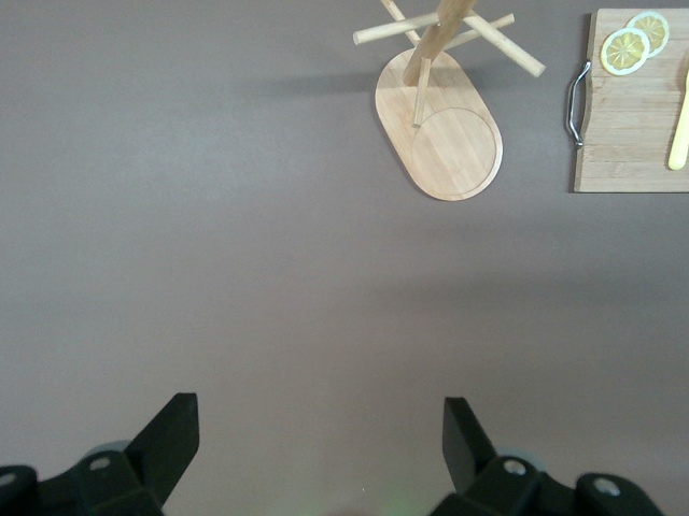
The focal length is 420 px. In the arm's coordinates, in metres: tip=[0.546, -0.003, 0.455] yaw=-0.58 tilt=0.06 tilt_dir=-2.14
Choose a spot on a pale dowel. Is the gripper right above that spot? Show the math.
Pale dowel: at (398, 27)
Spot straight below the gripper: (340, 258)
Error right in the image: about 0.055 m
Error up in the image: about 0.224 m
Image right, in the arm's axes = (cos(yaw), sin(yaw)) = (cos(-0.58), sin(-0.58)) = (0.836, -0.548)
Image up, in the arm's axes = (-sin(yaw), cos(yaw)) = (0.548, 0.836)
Move = error right * image right + error up * image up = 0.055 * (0.836, -0.548) + 0.224 * (0.548, 0.836) = (0.169, 0.157) m
Goal = tip + move = (0.546, -0.003) + (0.169, 0.157) = (0.715, 0.154) m
Length of the move = sqrt(0.169^2 + 0.157^2) = 0.231 m
Lined up (within 0.02 m)? 0.231 >= 0.02, so no
